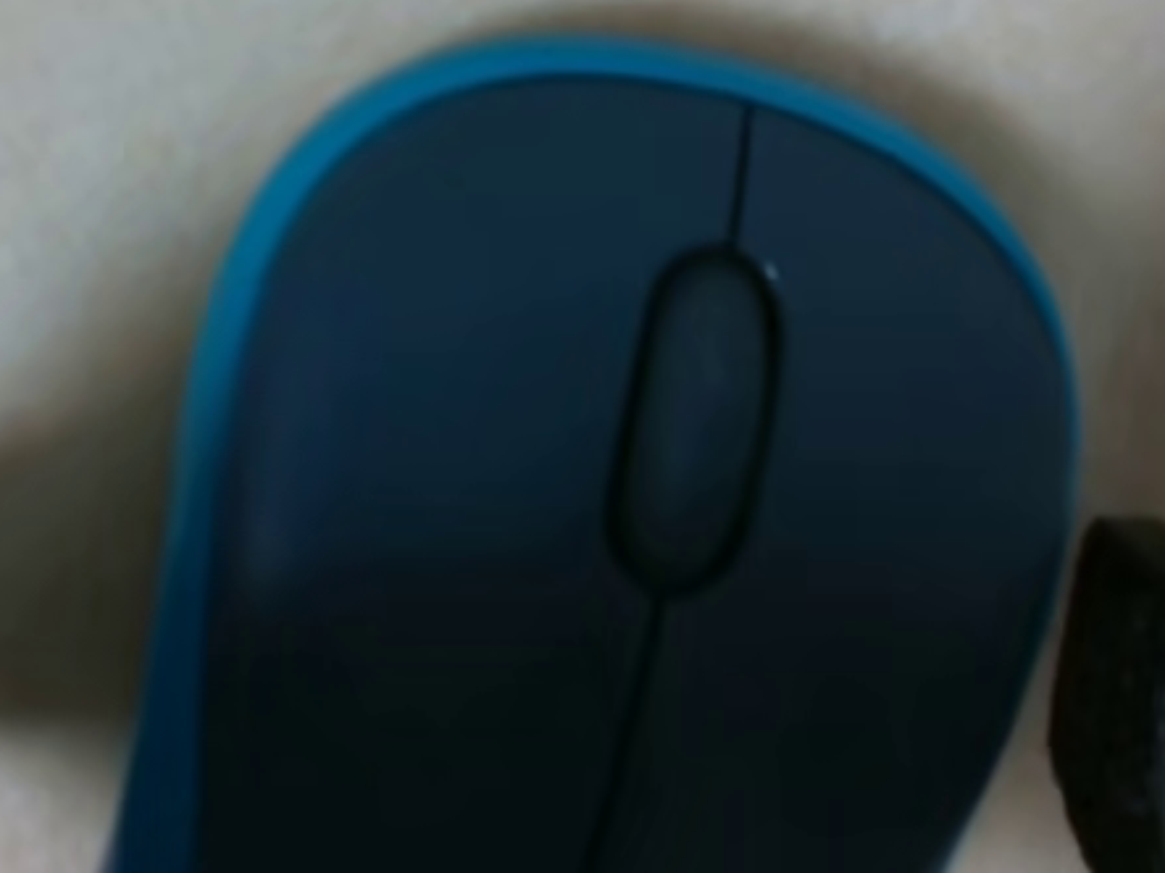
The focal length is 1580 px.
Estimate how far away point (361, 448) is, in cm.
9.5
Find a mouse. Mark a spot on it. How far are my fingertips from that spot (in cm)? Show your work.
Where the fingertips would meet: pixel (444, 656), depth ≈ 12.0 cm
Mouse: pixel (621, 477), depth ≈ 9.6 cm
Ahead = object depth − fingertip depth = 9.6 − 12.0 = -2.4 cm
Right of the fingertips ≈ 1.0 cm
Down from the fingertips ≈ -1.7 cm
Distance = √(ahead² + right² + down²) = √((-2.4)² + 1.0² + (-1.7)²) = 3.1 cm
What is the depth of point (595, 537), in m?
0.096
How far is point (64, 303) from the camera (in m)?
0.122
